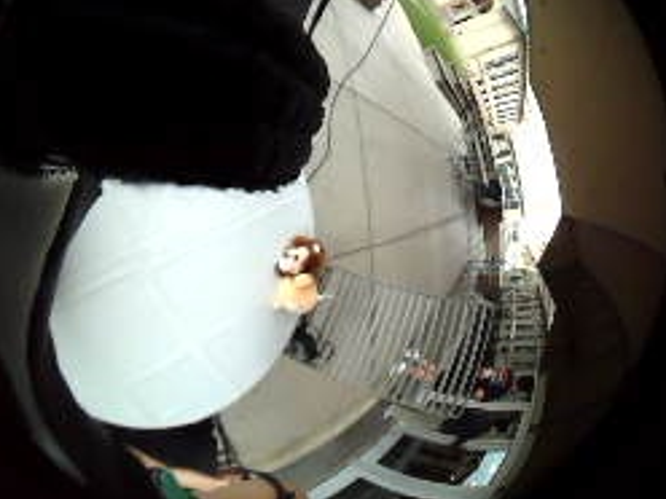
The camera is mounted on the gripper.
Looking at this photo, is the spot at pixel (226,258) farther from the camera than the spot at pixel (283,213)? True or false?
=> false
Checking: how far is the spot at pixel (170,342) from my camera right now (mm)? Reply in plain English.
=> The camera sees the spot at pixel (170,342) at a depth of 253 millimetres.
Assess if the spot at pixel (237,368) is at a larger distance from the camera than the spot at pixel (167,224). True or false?
=> true
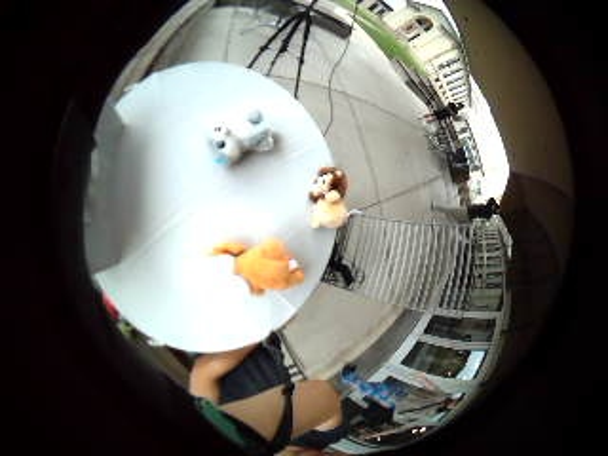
Looking at this photo, is the spot at pixel (242,246) farther from the camera than the spot at pixel (287,297)? True or false?
=> false
Checking: how far is the spot at pixel (284,194) from my camera right now (mm)? Reply in plain English.
=> The camera sees the spot at pixel (284,194) at a depth of 318 millimetres.
Assess if the spot at pixel (246,285) is at a larger distance from the camera than the spot at pixel (244,99). True or false?
=> false
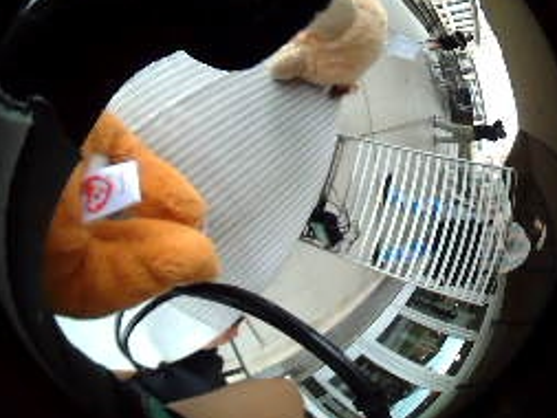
Looking at this photo, is the spot at pixel (307,111) farther from the camera than the spot at pixel (153,89)? True or false?
=> true
Checking: how far is the spot at pixel (291,113) from my camera right now (mm)? Reply in plain English.
=> The camera sees the spot at pixel (291,113) at a depth of 105 millimetres.
Assess if the spot at pixel (309,124) is at a larger distance from the camera than the spot at pixel (166,93). True or false?
=> true
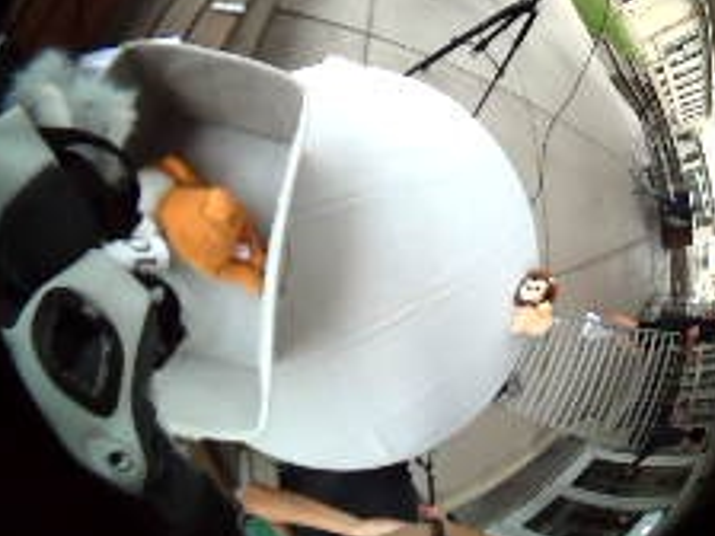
Looking at this photo, is the spot at pixel (301,291) farther from the camera than the spot at pixel (493,336)? True or false?
=> false
Checking: how far is the spot at pixel (371,122) from my camera right now (mm)? Reply in plain English.
=> The camera sees the spot at pixel (371,122) at a depth of 342 millimetres.
